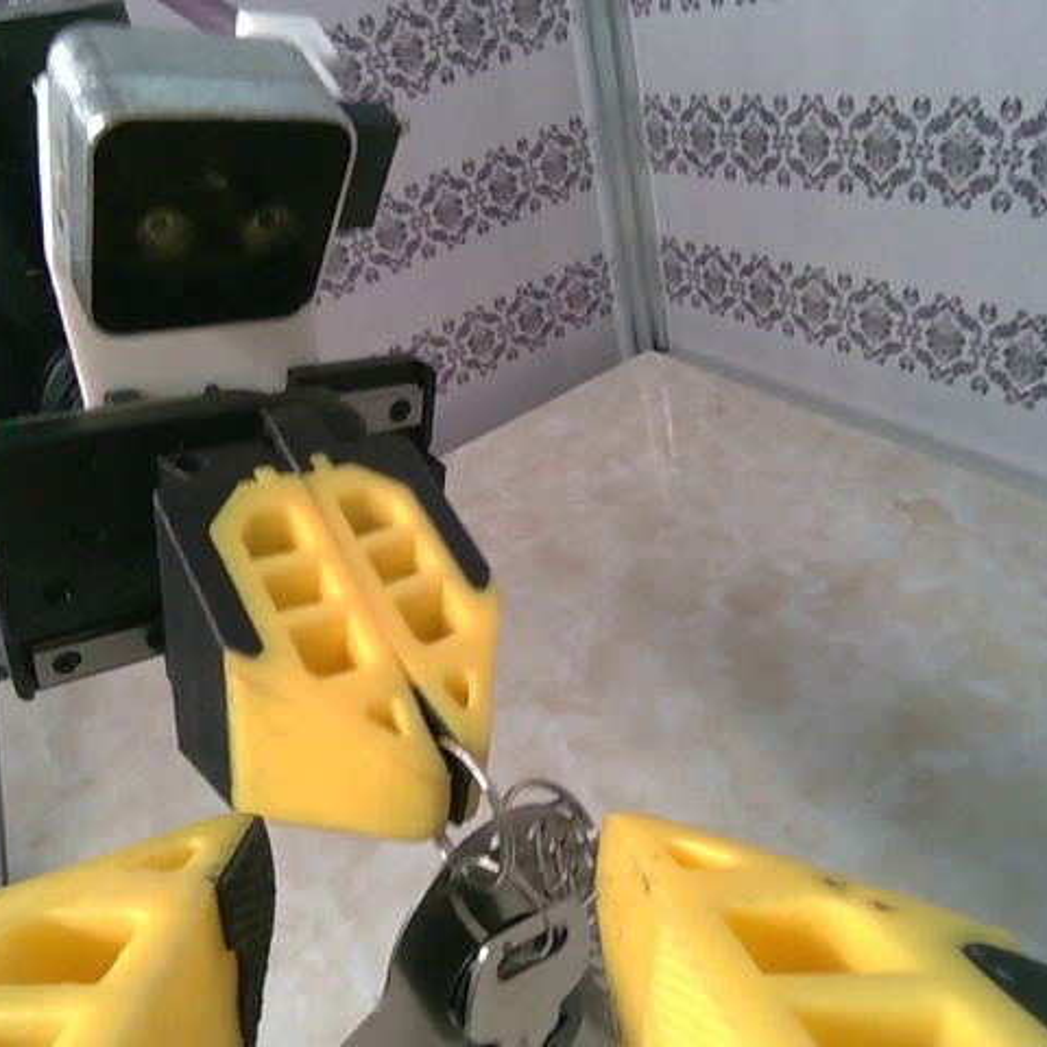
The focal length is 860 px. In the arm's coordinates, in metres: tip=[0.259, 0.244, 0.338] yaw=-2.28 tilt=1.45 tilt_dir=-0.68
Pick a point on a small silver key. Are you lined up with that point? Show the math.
Small silver key: pixel (498, 978)
Going straight down, the gripper lands: below the picture
Error right in the picture ≈ -0.002 m
Error up in the picture ≈ 0.011 m
Picture right, in the arm's axes = (cos(yaw), sin(yaw)) = (cos(-2.28), sin(-2.28)) = (-0.651, -0.759)
Picture up, in the arm's axes = (-sin(yaw), cos(yaw)) = (0.759, -0.651)
Move = error right × picture right + error up × picture up = -0.002 × (-0.651, -0.759) + 0.011 × (0.759, -0.651) = (0.010, -0.006) m
Goal = tip + move = (0.259, 0.244) + (0.010, -0.006) = (0.269, 0.238) m
Length of the move = √(0.010² + (-0.006)²) = 0.012 m
Lined up (within 0.02 m)? 0.012 < 0.02, so yes
